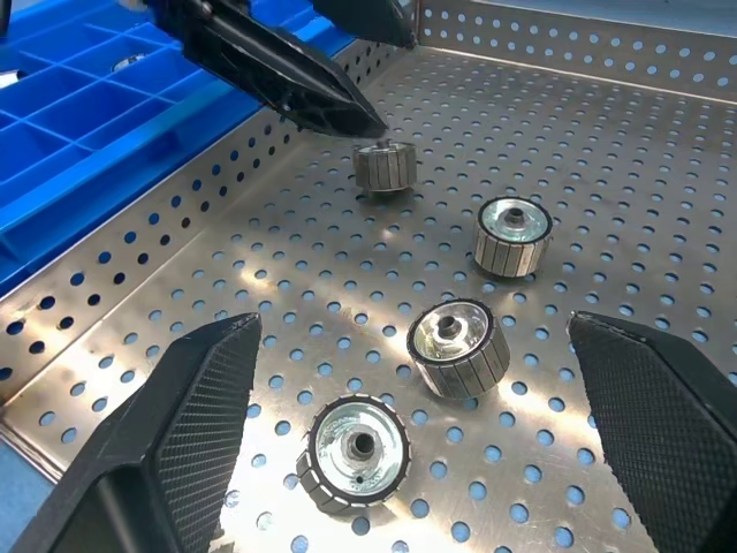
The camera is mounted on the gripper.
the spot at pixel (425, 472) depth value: 0.178m.
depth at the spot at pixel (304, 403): 0.201m.
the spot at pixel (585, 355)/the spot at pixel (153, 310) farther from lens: The spot at pixel (153, 310).
